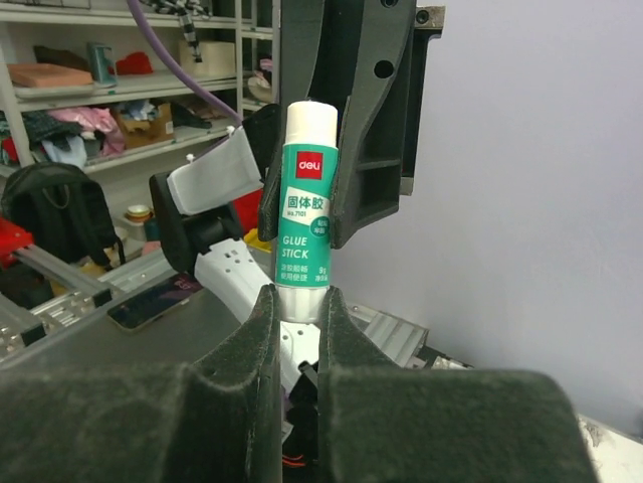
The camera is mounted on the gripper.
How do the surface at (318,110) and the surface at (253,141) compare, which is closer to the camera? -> surface at (318,110)
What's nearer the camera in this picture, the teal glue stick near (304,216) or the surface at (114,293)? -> teal glue stick near (304,216)
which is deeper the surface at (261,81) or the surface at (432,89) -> surface at (261,81)
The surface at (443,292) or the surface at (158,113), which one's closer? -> surface at (443,292)
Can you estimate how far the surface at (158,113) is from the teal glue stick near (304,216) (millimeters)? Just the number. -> 2301
